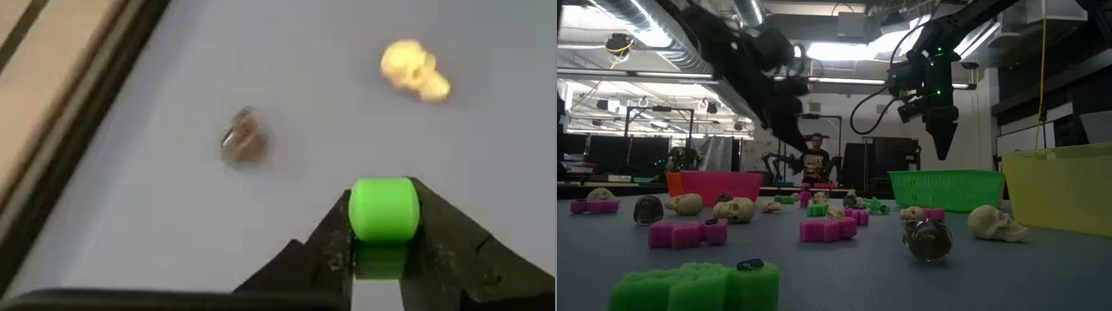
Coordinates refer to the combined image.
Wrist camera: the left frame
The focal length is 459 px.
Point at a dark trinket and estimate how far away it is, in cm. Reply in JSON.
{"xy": [241, 136], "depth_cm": 21.5}
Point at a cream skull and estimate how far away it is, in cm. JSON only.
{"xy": [413, 68], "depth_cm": 21.1}
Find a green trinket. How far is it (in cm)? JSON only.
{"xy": [384, 206], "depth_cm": 8.5}
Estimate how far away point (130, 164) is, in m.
0.234
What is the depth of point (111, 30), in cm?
25.5
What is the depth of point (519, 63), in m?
0.215
